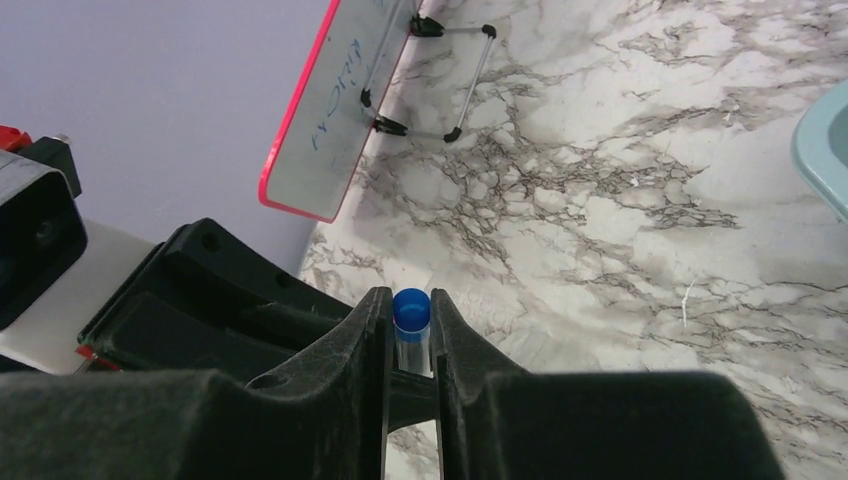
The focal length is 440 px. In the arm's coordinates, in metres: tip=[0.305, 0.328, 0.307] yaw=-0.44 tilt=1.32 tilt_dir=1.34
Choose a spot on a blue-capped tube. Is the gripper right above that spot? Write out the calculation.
Blue-capped tube: at (410, 305)
Going straight down, the gripper lands at: (647, 362)
Offset right in the image ≈ 0.008 m (measured parallel to the ground, though from here the point appears left of the landing spot)
Offset up in the image ≈ -0.006 m (measured parallel to the ground, though from here the point appears above the landing spot)
Image right, in the arm's axes = (cos(yaw), sin(yaw)) = (cos(-0.44), sin(-0.44)) = (0.905, -0.426)
Image up, in the arm's axes = (-sin(yaw), cos(yaw)) = (0.426, 0.905)
Move = offset right · image right + offset up · image up = 0.008 · (0.905, -0.426) + (-0.006) · (0.426, 0.905) = (0.005, -0.009) m
Target = tip + move = (0.305, 0.328) + (0.005, -0.009) = (0.310, 0.319) m
Distance to move = √(0.005² + (-0.009)²) = 0.010 m
Lined up (within 0.02 m)? 0.010 < 0.02, so yes
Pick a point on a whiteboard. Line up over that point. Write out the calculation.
Whiteboard: at (325, 129)
Going straight down, the gripper lands at: (647, 362)
Offset right in the image ≈ -0.204 m
Offset up in the image ≈ 0.222 m
Image right, in the arm's axes = (cos(yaw), sin(yaw)) = (cos(-0.44), sin(-0.44)) = (0.905, -0.426)
Image up, in the arm's axes = (-sin(yaw), cos(yaw)) = (0.426, 0.905)
Move = offset right · image right + offset up · image up = -0.204 · (0.905, -0.426) + 0.222 · (0.426, 0.905) = (-0.090, 0.288) m
Target = tip + move = (0.305, 0.328) + (-0.090, 0.288) = (0.215, 0.616) m
Distance to move = √((-0.090)² + 0.288²) = 0.302 m
Lined up before moving (within 0.02 m)? 0.302 ≥ 0.02, so no
